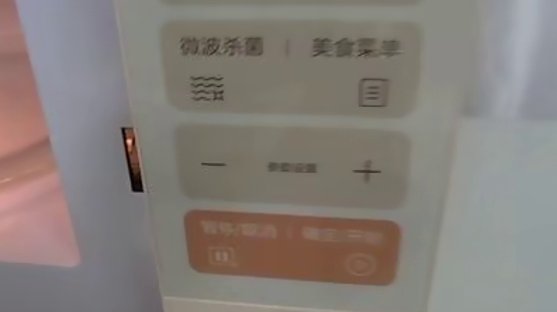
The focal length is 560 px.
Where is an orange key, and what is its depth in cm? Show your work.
Position in the image: (291, 248)
Opposite edges: (186, 242), (398, 253)
Size in the image = √((398 − 186)² + (253 − 242)²) = 212 px
True size ≈ 5.9 cm
Distance = focal length × true size ÷ size in the image = 560 × 5.9 ÷ 212 = 15.6 cm
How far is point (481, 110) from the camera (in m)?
0.490
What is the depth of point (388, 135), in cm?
13.2
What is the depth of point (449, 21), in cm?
11.6
